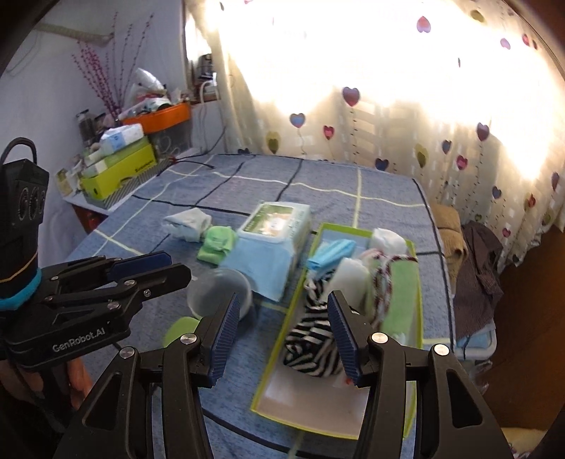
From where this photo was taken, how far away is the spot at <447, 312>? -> 8.8 in
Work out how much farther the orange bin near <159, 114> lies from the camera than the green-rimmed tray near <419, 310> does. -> 15.0 in
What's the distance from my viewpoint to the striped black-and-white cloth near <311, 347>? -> 7.6 in
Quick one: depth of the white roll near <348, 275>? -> 9.4 in
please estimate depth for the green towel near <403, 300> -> 7.6 in
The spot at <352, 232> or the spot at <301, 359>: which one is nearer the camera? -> The spot at <301, 359>
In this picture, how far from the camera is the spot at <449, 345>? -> 7.4 in
